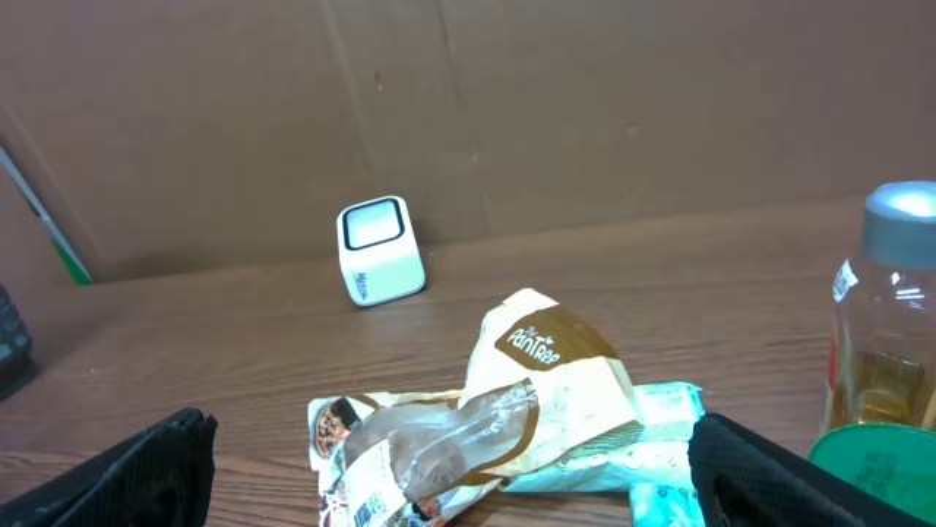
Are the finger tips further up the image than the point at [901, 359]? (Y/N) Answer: N.
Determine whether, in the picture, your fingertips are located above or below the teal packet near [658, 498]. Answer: The fingertips appear above the teal packet near [658, 498] in the picture.
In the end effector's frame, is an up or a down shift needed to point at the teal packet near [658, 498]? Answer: Move down.
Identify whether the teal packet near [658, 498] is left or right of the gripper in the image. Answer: I'd say right.
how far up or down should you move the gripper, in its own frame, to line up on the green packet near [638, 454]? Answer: Move the gripper 13.7 cm down.
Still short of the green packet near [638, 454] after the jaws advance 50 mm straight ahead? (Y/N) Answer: Y
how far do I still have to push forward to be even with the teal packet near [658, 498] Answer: Still 9.7 cm.
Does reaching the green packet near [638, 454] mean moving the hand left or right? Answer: Right, judging by the image.
